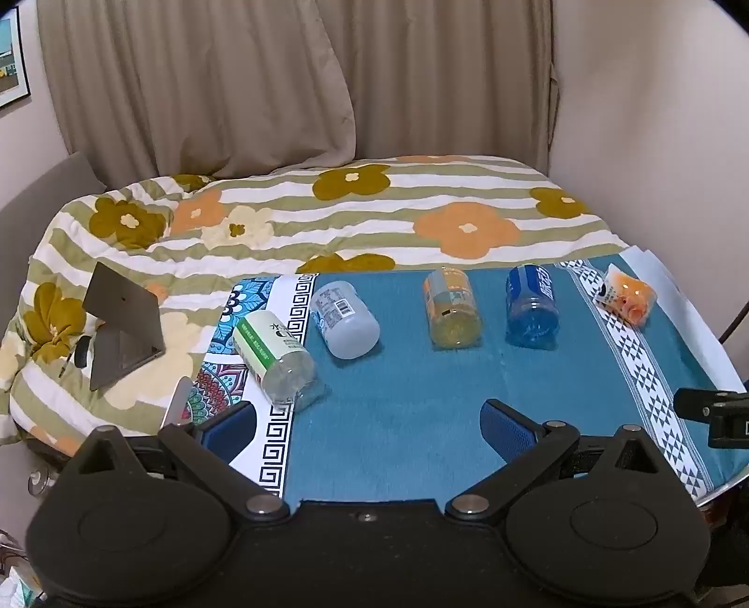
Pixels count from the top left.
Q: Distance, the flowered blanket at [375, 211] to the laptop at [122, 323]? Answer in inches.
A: 28.9 inches.
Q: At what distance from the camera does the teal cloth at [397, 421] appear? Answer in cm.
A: 33.7 centimeters.
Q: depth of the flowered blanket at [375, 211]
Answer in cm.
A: 98.1 centimeters.
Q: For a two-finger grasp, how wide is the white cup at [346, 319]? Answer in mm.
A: 55 millimeters.
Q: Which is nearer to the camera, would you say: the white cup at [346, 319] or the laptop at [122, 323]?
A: The white cup.
